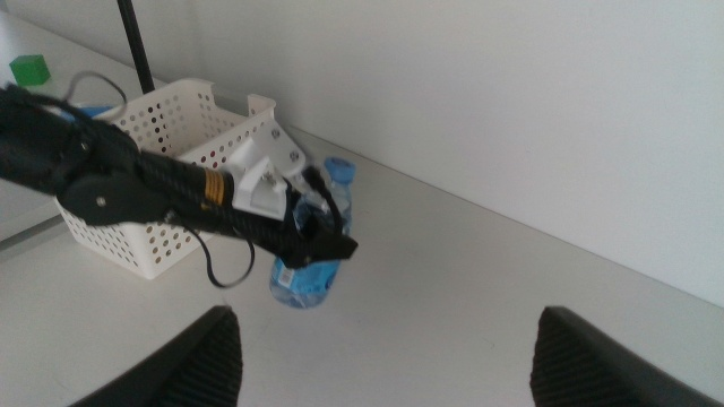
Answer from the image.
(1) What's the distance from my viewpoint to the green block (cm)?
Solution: approximately 106.0 centimeters
